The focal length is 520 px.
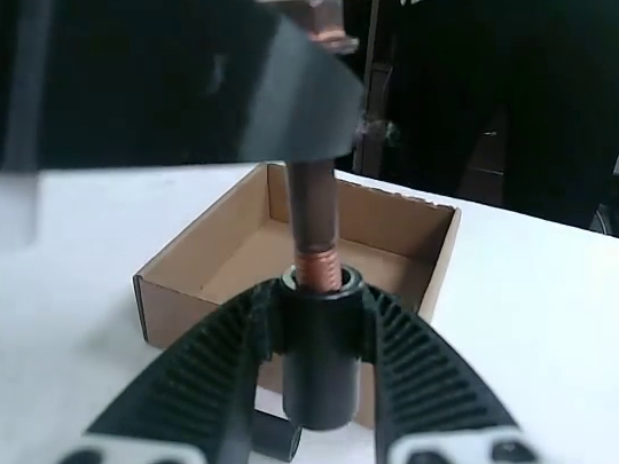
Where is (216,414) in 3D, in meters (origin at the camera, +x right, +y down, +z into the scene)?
(-0.016, 0.030, 0.088)

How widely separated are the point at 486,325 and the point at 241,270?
17.8 cm

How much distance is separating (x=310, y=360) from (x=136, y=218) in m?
0.327

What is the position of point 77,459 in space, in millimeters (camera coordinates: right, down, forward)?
(-33, 32, 75)

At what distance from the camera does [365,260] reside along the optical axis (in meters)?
0.413

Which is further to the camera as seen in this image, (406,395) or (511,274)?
(511,274)

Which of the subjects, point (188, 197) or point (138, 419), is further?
point (188, 197)

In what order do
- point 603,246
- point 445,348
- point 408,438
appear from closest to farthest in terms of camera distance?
point 408,438 < point 445,348 < point 603,246

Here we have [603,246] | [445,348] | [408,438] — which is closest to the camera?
[408,438]

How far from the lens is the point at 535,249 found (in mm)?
401

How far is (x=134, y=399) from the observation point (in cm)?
9.1

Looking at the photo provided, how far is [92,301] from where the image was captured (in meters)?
0.339

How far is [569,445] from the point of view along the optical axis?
260 millimetres

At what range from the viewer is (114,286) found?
1.156 feet

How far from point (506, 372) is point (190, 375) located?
249 millimetres

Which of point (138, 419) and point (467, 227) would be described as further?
point (467, 227)

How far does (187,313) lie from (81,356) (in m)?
0.067

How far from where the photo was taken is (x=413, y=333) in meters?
0.109

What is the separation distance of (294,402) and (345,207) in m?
0.293

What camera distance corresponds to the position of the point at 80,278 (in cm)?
35.6

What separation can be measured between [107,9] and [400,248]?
377mm

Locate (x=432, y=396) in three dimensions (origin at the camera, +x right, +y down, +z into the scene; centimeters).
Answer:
(2.2, 2.9, 9.0)

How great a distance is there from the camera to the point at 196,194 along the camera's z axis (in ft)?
1.520
